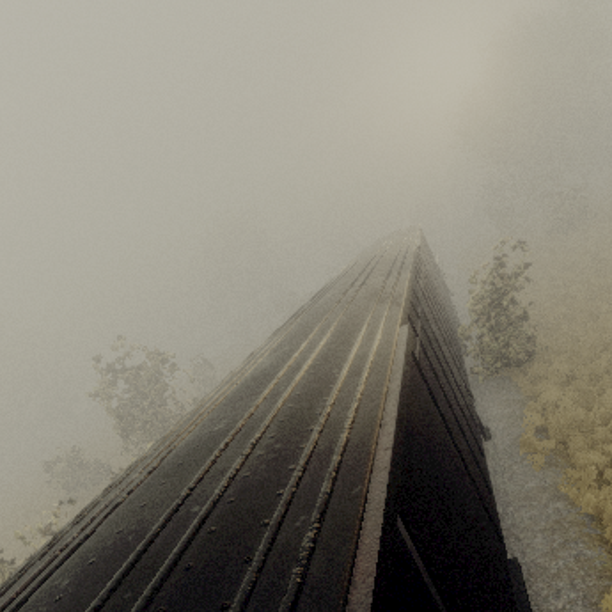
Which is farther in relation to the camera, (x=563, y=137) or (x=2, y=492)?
(x=2, y=492)

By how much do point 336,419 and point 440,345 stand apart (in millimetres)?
7916

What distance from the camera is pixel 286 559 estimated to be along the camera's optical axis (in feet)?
8.76

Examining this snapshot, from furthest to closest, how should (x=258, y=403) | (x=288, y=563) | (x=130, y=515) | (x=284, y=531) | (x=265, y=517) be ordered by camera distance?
(x=258, y=403)
(x=130, y=515)
(x=265, y=517)
(x=284, y=531)
(x=288, y=563)

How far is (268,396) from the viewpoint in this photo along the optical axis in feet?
18.7

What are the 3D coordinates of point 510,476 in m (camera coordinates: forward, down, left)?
(12.10, 3.75, -4.44)

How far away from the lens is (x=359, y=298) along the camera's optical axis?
405 inches

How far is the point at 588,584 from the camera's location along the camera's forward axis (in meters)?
8.27

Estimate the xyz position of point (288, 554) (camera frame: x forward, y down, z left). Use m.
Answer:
(2.71, 1.23, 0.09)

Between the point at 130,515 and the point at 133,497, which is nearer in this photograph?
the point at 130,515

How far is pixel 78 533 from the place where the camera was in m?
4.26

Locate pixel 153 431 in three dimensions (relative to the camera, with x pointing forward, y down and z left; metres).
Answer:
(24.11, 5.52, 6.58)

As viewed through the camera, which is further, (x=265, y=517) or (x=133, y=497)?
(x=133, y=497)

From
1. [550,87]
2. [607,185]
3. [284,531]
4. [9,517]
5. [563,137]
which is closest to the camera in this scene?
[284,531]

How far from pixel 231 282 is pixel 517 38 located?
114ft

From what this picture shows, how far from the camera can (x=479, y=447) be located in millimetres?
10112

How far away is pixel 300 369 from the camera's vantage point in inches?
246

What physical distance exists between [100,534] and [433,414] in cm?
434
